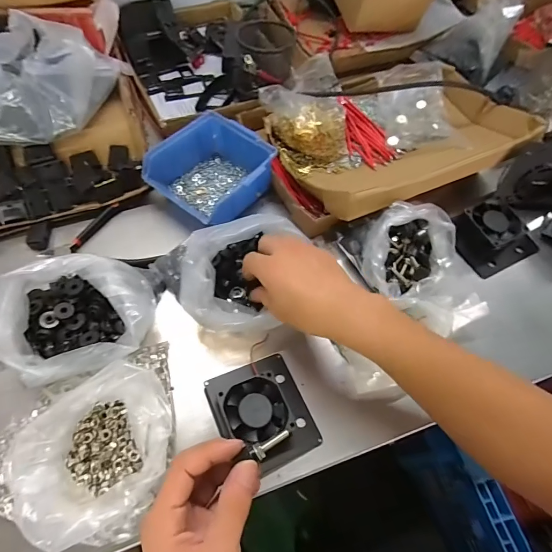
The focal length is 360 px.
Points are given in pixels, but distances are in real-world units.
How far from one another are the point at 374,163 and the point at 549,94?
0.274 meters

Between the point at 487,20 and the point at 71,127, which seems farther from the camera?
the point at 487,20

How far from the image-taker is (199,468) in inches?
9.49

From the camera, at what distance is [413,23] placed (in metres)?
0.718

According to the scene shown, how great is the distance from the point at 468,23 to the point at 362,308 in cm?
63.8

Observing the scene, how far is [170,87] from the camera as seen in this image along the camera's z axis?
2.019 ft

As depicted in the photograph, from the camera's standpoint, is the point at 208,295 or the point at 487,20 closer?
the point at 208,295

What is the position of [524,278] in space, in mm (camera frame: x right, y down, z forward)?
(308, 4, 475)

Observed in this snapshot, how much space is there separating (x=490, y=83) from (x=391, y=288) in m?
0.514

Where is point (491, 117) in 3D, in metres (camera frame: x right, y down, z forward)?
(0.317, -0.234, 0.570)

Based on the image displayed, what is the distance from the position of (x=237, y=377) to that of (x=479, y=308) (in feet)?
0.845

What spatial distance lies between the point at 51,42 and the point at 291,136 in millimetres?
300

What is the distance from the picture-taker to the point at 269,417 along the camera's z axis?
32.7 centimetres

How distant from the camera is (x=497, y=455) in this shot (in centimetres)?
29.1

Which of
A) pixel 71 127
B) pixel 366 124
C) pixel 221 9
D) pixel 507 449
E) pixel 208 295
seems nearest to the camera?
pixel 507 449

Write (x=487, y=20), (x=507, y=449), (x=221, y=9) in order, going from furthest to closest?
(x=221, y=9) > (x=487, y=20) > (x=507, y=449)

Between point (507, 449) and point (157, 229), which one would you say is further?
point (157, 229)

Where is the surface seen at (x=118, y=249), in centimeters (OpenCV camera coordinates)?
(-20.4, -3.4, 45.3)

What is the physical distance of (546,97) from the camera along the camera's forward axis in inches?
22.13

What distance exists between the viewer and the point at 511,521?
48.1 centimetres

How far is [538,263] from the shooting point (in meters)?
0.480

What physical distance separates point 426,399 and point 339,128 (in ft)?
1.244

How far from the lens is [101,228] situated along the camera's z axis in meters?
0.462
